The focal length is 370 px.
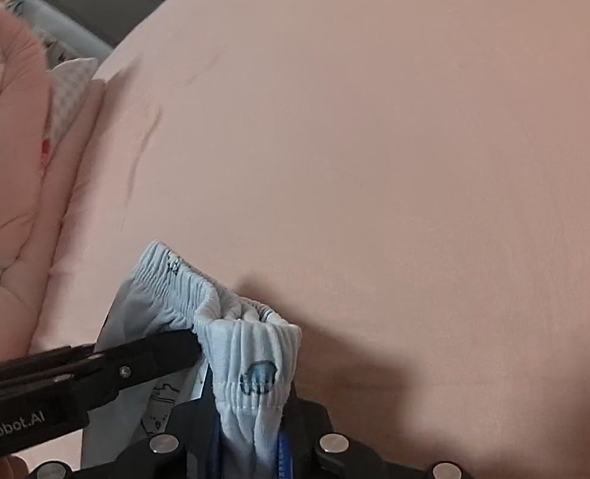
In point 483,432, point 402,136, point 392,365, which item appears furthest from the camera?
point 402,136

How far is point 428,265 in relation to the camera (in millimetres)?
159

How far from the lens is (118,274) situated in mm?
306

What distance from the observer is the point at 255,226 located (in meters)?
0.230

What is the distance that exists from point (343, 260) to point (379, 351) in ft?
0.166

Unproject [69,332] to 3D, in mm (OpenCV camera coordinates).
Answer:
(-235, 94, 327)

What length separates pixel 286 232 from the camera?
0.214 metres

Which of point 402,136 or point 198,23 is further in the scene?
point 198,23

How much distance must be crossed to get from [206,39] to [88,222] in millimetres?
294

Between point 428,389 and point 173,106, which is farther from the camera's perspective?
point 173,106

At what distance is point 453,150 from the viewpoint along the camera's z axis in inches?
6.76

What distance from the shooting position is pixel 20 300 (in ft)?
1.290

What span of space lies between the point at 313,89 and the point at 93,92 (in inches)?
25.32

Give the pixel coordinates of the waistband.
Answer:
(252,357)

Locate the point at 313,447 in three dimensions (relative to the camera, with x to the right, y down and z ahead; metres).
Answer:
(0.006, 0.051, 0.081)

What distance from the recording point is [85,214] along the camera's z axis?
43.0cm

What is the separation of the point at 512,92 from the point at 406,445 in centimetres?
17.9

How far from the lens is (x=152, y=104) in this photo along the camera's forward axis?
0.451 metres
